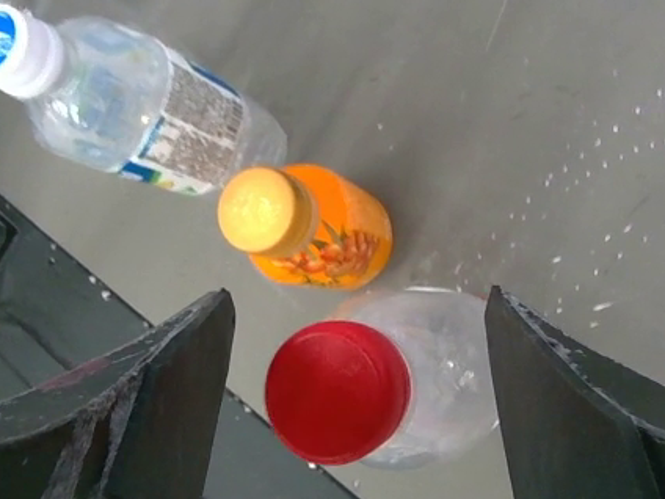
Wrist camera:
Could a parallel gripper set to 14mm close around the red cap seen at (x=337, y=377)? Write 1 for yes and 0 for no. 0
